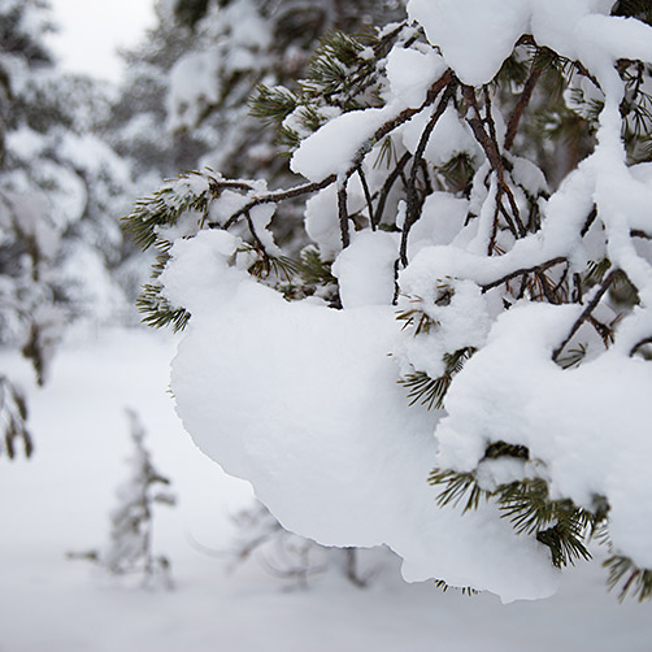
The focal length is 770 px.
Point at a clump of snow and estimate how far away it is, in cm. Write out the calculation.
Location: (326, 426)
Opposite edges: (166, 274), (529, 598)
Span in the image = sqrt((529 - 166)^2 + (598 - 274)^2) = 487 px
Physical span ≈ 45.4 cm
Depth = focal length * physical span / span in the image = 770 * 45.4 / 487 = 71.8 cm
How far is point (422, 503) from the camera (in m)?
0.688
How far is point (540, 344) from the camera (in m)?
0.636
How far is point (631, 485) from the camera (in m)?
0.550
